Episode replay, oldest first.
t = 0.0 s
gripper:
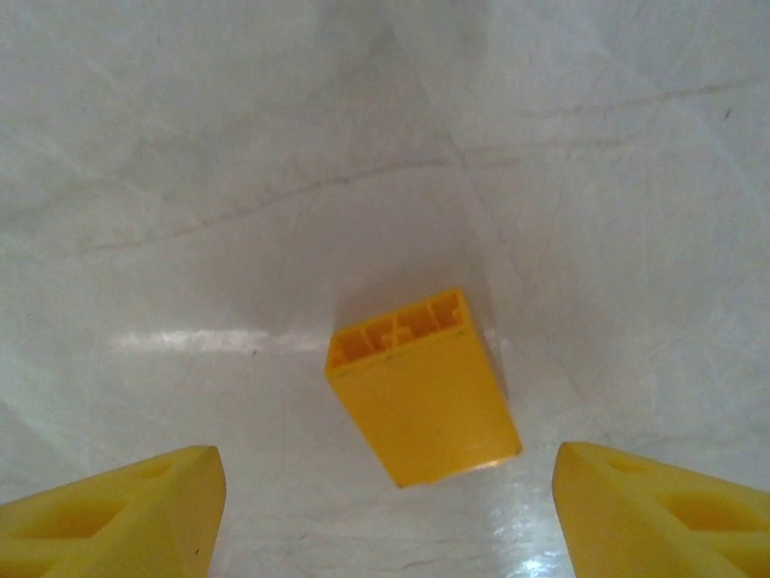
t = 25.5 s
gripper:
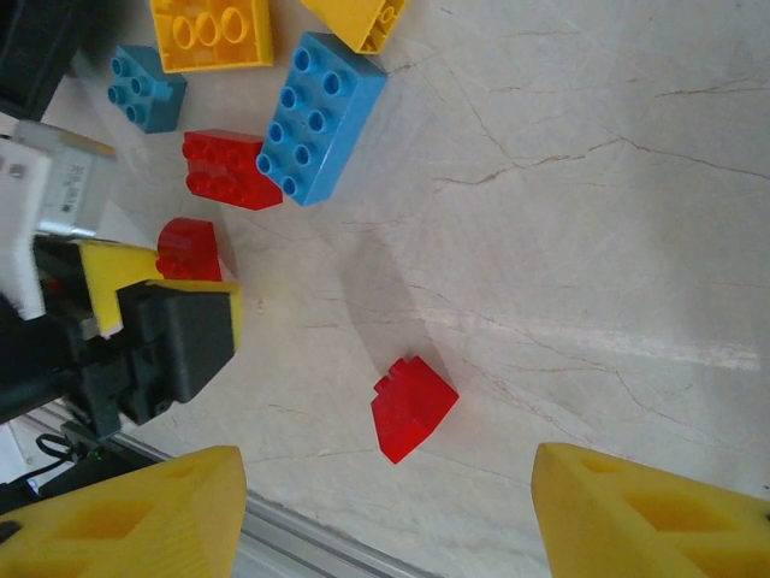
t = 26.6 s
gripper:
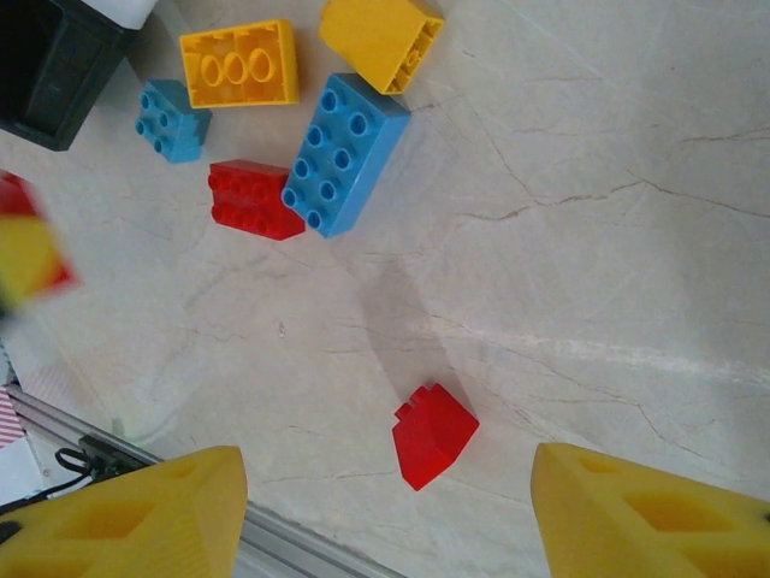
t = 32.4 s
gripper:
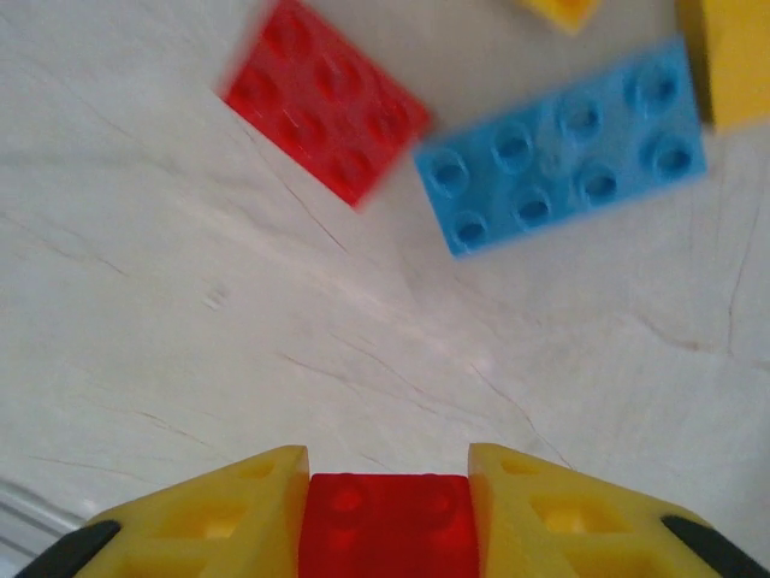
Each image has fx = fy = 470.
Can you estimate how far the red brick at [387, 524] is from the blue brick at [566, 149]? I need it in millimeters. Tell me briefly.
About 90 millimeters.
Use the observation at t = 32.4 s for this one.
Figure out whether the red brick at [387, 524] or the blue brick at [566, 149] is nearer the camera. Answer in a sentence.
That's the red brick.
